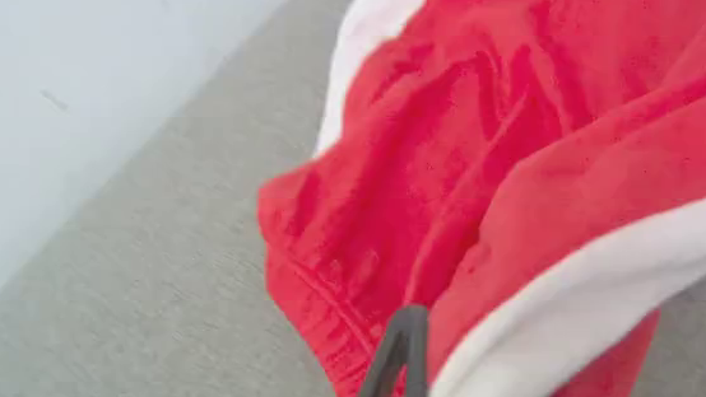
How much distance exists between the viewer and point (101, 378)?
25.4 centimetres

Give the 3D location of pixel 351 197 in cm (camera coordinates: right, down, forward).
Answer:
(0.0, 0.0, 21.7)

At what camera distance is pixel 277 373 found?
0.22 metres

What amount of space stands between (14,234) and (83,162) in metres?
0.05

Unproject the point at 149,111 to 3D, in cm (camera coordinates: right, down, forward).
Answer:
(-11.6, -5.0, 39.2)

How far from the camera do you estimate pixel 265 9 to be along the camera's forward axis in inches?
16.13

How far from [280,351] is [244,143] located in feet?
0.37

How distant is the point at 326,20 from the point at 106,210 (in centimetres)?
14.1

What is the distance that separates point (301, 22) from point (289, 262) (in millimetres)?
172

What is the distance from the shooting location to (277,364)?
22.2 cm

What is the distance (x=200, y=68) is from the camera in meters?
0.40

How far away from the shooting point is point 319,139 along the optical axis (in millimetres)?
278

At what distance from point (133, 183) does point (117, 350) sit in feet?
0.29

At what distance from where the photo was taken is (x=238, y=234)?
266 millimetres

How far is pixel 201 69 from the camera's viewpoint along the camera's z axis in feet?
1.32

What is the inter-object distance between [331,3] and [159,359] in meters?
0.20

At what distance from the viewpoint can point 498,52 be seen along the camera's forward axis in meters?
0.25

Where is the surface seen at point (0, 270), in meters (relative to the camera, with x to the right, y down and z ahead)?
(-0.190, 0.040, 0.374)
